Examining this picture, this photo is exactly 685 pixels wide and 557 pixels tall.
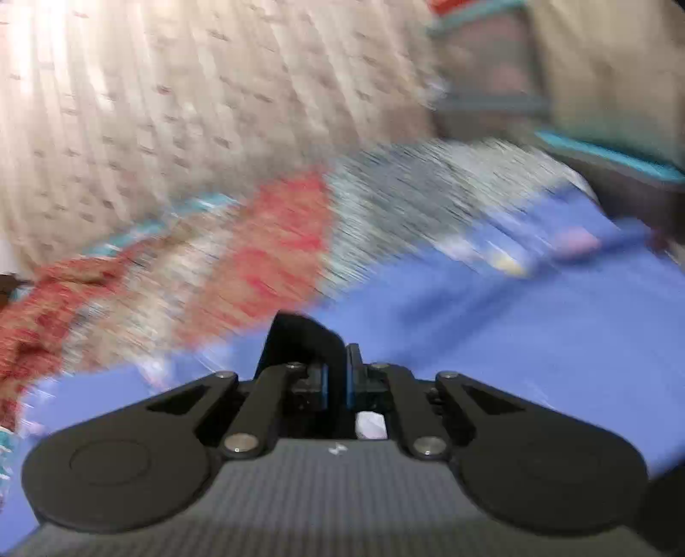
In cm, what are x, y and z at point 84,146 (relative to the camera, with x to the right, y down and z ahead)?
(-103.0, -52.7, 92.3)

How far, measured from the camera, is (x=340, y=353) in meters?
0.11

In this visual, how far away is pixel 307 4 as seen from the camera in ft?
2.89

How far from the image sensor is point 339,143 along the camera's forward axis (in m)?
1.17

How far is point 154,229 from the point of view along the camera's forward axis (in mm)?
1086

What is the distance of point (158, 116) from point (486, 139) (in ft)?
3.70

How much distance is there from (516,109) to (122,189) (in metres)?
1.37

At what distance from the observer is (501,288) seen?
1.475ft

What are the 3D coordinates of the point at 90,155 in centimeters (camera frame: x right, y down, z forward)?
(-99.9, -49.0, 94.7)

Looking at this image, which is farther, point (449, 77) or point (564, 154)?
point (449, 77)

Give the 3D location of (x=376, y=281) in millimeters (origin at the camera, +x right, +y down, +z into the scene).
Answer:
(64, 9, 500)

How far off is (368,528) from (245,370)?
0.47 m

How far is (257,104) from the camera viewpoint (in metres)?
1.04

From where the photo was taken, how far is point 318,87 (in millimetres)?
1054

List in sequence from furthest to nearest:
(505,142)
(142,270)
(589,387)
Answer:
(142,270)
(505,142)
(589,387)

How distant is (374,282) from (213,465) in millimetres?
459

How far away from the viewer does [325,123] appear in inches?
44.34

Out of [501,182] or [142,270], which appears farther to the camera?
[142,270]

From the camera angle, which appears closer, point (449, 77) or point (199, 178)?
point (449, 77)

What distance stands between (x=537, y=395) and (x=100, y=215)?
149.4 cm

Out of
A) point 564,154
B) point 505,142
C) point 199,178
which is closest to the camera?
point 564,154

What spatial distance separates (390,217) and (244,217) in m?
0.42

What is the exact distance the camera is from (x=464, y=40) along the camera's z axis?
67.9 centimetres
